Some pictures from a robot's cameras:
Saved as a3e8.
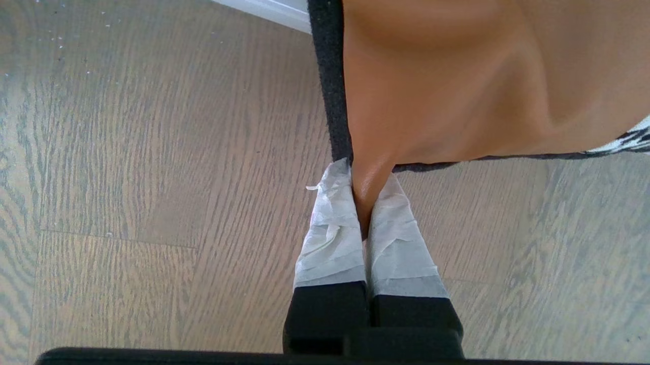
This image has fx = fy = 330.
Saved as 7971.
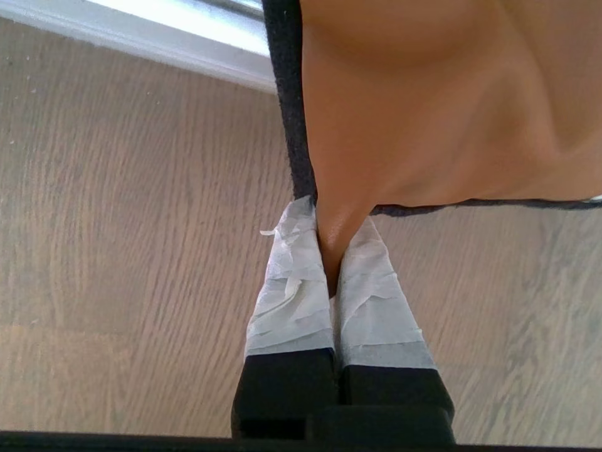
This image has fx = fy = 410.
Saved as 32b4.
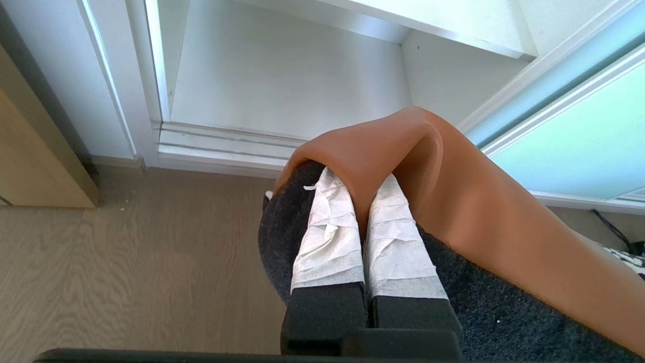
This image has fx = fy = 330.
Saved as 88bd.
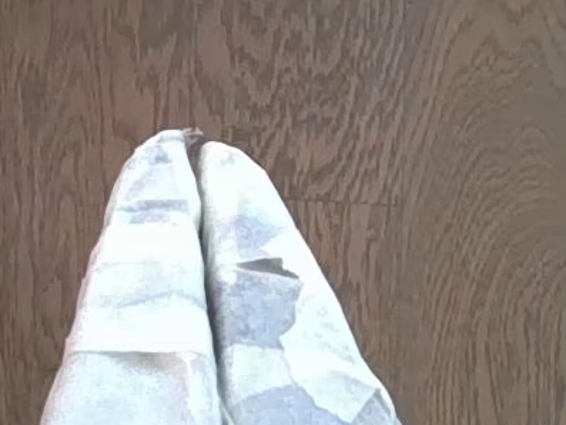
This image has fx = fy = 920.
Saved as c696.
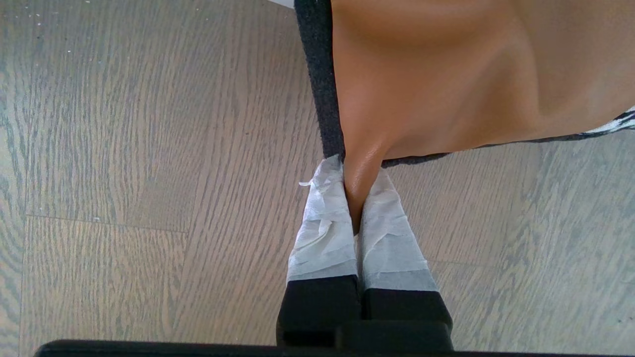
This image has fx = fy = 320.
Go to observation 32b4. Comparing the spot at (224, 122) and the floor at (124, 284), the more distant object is the spot at (224, 122).
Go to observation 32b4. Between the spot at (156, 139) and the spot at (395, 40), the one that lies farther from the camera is the spot at (395, 40).
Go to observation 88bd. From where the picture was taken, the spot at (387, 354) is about 688 mm away.
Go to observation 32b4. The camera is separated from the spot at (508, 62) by 721 mm.
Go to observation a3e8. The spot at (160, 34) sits 262 mm from the camera.
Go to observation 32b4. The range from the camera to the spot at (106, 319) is 709 mm.
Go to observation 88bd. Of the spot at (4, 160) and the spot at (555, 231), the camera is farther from the spot at (555, 231).
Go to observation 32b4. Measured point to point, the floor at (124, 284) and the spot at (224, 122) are 453 mm apart.
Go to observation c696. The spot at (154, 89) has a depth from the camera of 266 mm.
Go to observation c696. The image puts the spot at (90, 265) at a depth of 296 mm.
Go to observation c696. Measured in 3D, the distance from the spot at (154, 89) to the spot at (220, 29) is 74 mm.
